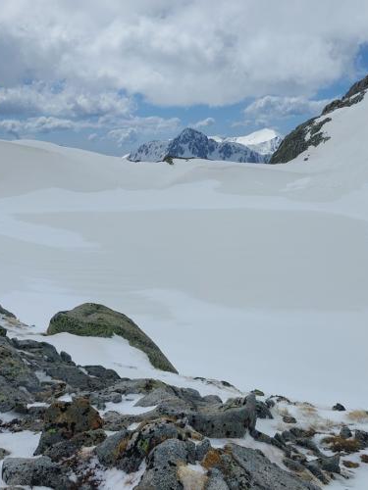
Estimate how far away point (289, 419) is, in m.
9.633
